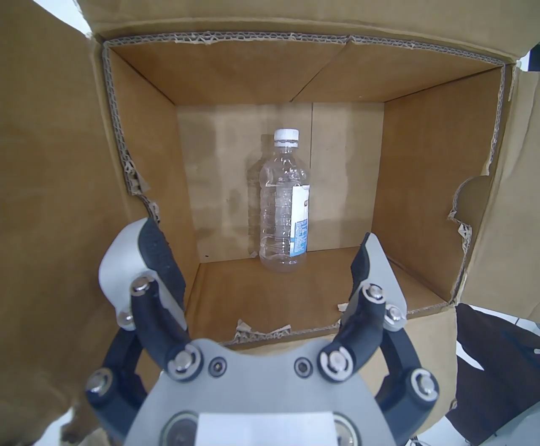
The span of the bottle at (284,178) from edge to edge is 6.3 cm.
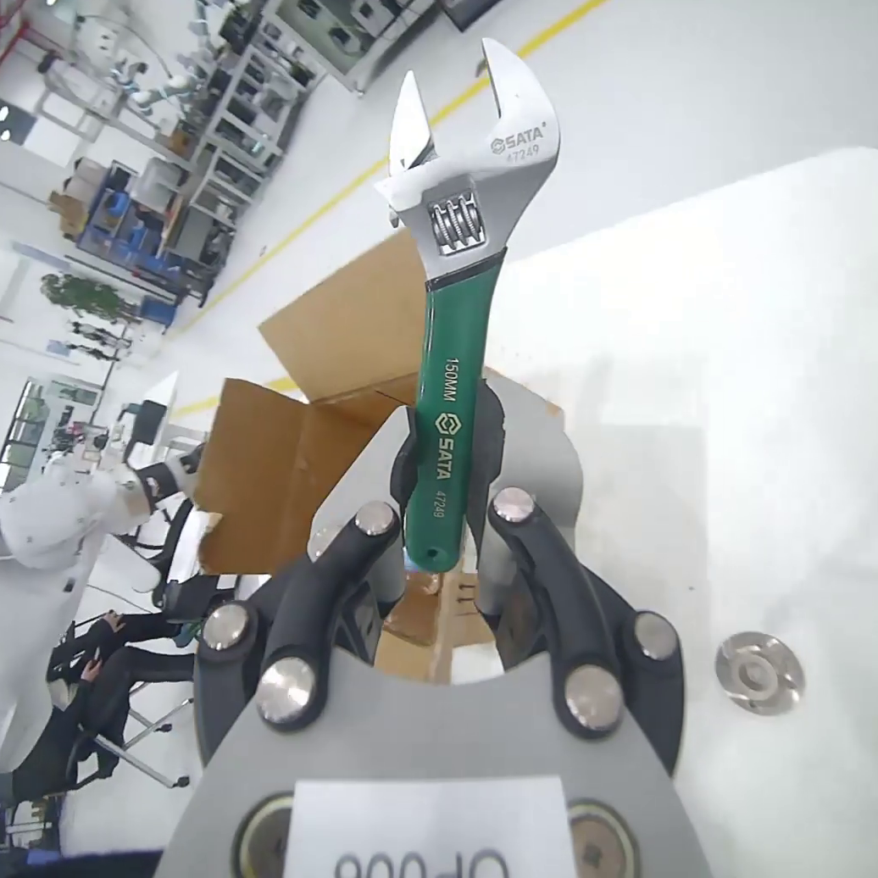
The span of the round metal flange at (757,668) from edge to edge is 5.9 cm.
